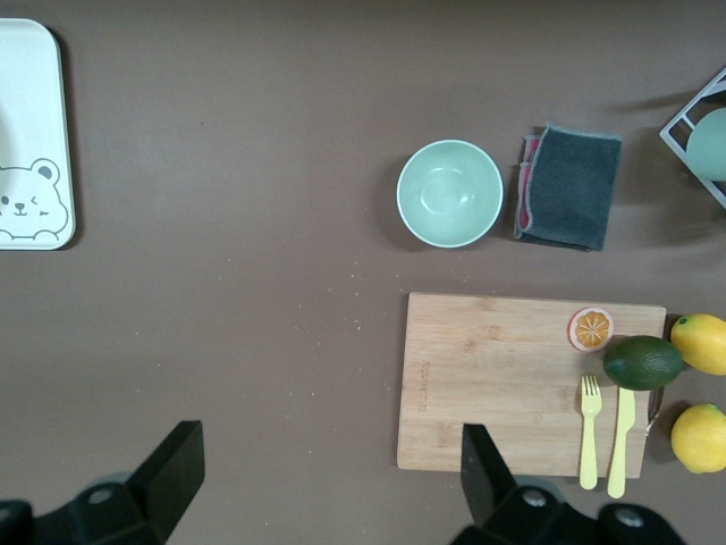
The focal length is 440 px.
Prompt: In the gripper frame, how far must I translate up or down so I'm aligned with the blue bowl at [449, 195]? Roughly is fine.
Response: 11 cm up

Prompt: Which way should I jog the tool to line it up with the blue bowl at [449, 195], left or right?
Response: Right

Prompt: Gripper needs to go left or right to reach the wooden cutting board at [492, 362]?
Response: Right

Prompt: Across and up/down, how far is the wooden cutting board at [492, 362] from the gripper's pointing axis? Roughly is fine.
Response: 18 cm right, then 10 cm down

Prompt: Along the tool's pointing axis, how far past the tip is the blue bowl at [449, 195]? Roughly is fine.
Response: 38 cm

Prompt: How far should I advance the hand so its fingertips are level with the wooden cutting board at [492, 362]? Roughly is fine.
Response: 39 cm

